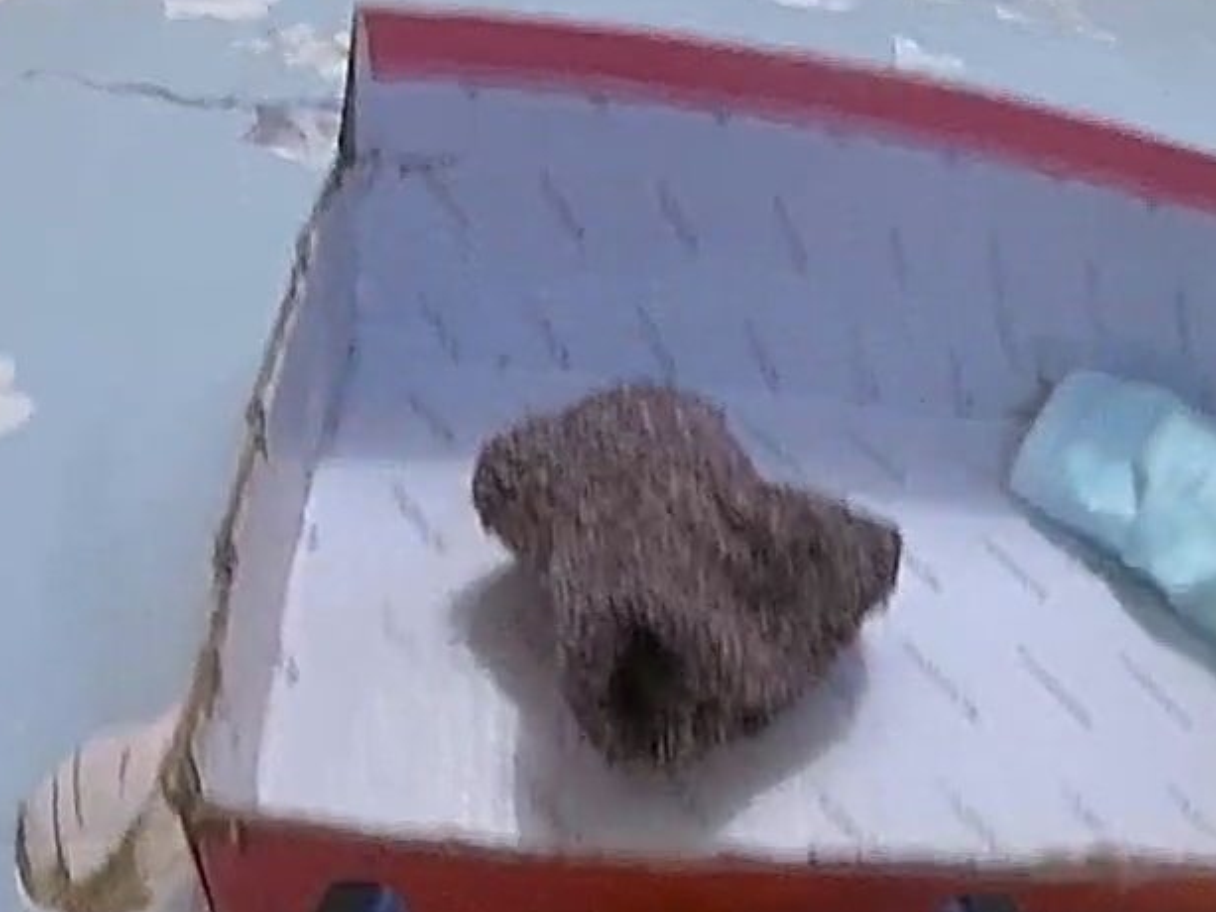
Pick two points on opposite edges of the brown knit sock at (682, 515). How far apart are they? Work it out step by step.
Physical size ≈ 7.1 cm
Edge pixels: (622, 384), (777, 721)
Apparent size = √((777 - 622)² + (721 - 384)²) = 371 px
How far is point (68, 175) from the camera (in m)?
0.353
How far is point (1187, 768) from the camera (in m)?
0.241
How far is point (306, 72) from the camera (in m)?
0.445
